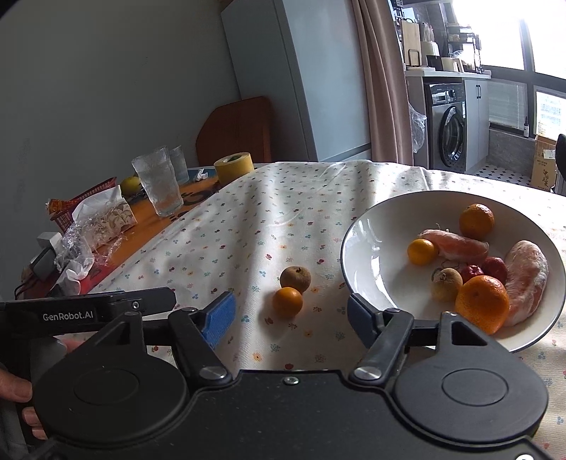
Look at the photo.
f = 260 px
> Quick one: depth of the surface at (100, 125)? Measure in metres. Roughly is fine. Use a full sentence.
From where the picture was taken, the surface at (100, 125) is about 0.88 m away.
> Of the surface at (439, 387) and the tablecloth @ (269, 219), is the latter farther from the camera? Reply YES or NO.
YES
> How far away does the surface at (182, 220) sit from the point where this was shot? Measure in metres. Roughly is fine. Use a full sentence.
Looking through the camera, the surface at (182, 220) is about 0.40 m away.
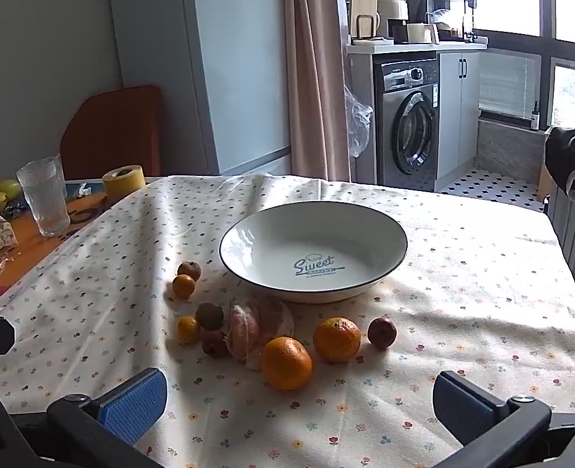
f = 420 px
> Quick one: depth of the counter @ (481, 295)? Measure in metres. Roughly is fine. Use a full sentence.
From where the picture was taken, the counter @ (481, 295) is about 0.39 m away.
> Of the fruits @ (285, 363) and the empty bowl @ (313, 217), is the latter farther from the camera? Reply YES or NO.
YES
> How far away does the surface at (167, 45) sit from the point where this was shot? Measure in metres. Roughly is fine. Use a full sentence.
Looking through the camera, the surface at (167, 45) is about 1.18 m away.
